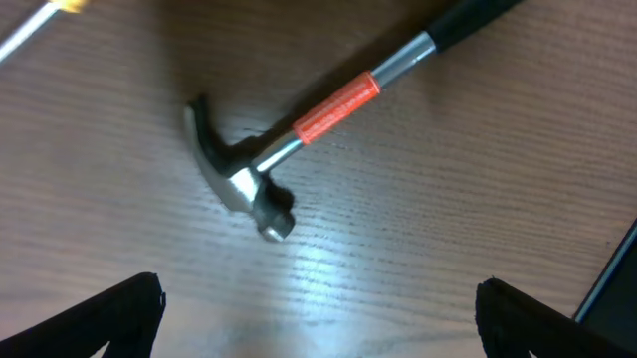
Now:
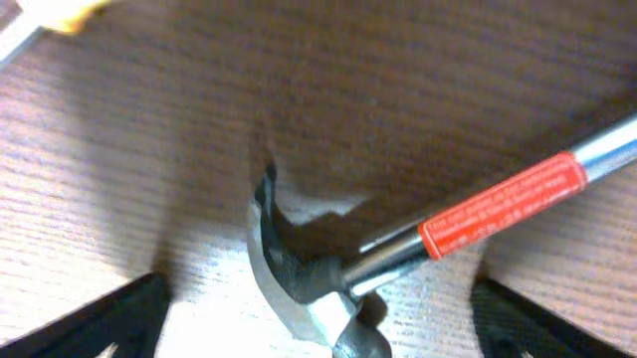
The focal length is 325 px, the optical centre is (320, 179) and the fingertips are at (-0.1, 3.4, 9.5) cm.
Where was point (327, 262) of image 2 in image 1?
[242, 154]
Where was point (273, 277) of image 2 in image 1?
[207, 163]
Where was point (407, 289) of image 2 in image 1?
[304, 180]
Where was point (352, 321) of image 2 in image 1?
[261, 192]
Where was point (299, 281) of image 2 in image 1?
[225, 168]
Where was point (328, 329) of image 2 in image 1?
[246, 197]
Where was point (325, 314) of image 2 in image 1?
[242, 185]
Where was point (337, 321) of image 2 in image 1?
[250, 189]
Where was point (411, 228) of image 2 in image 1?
[290, 127]
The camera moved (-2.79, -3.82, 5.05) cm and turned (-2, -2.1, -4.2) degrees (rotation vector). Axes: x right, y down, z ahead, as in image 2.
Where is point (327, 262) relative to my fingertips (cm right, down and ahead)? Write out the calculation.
Match in image 1: (242, 154)
Lens distortion: small
Without the rotation = (242, 154) rotated by (2, 2.1, 4.2) degrees = (257, 138)
Parallax in y = 138 - 262 = -124 px
Pixels from centre = 138 - 179 = -41 px
Depth = (focal length * move down - pixels from centre * move ahead) / parallax = (325 * (-3.82) - (-41) * 5.05) / (-124) = (-1241.5 - (-207.05)) / (-124) = -1034.45 / (-124) = 8.3 cm
Right of the camera = (x - centre x) * depth / focal length = (327 - 320) * 8.3 / 325 = 0.2 cm
Down from the camera = (y - centre y) * depth / focal length = (262 - 179) * 8.3 / 325 = 2.1 cm
Offset = (right, down, depth) - fingertips = (0.2, 2.1, 8.3) - (-0.1, 3.4, 9.5) = (0.3, -1.3, -1.2) cm
Would closing now pinch that exact spot? maybe
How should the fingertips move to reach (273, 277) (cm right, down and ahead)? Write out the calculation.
Match in image 1: (207, 163)
Lens distortion: small
Without the rotation = (207, 163) rotated by (2, 2.1, 4.2) degrees = (222, 144)
Parallax in y = 144 - 277 = -133 px
Pixels from centre = 144 - 179 = -35 px
Depth = (focal length * move down - pixels from centre * move ahead) / parallax = (325 * (-3.82) - (-35) * 5.05) / (-133) = (-1241.5 - (-176.75)) / (-133) = -1064.75 / (-133) = 8.0 cm
Right of the camera = (x - centre x) * depth / focal length = (273 - 320) * 8.0 / 325 = -1.2 cm
Down from the camera = (y - centre y) * depth / focal length = (277 - 179) * 8.0 / 325 = 2.4 cm
Offset = (right, down, depth) - fingertips = (-1.2, 2.4, 8.0) - (-0.1, 3.4, 9.5) = (-1.1, -1.0, -1.5) cm
Would closing now pinch that exact spot? maybe
